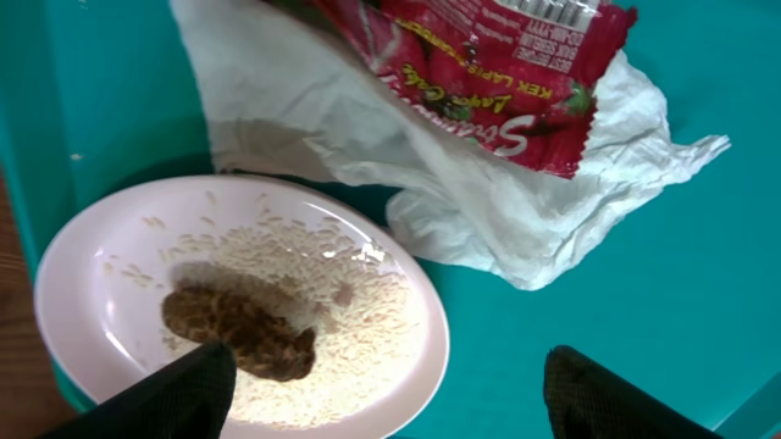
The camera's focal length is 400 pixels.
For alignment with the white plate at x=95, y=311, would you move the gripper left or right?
It's left for the white plate.

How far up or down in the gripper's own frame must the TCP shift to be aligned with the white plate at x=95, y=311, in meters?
Shift 0.052 meters down.

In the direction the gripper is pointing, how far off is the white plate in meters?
0.082 meters forward.

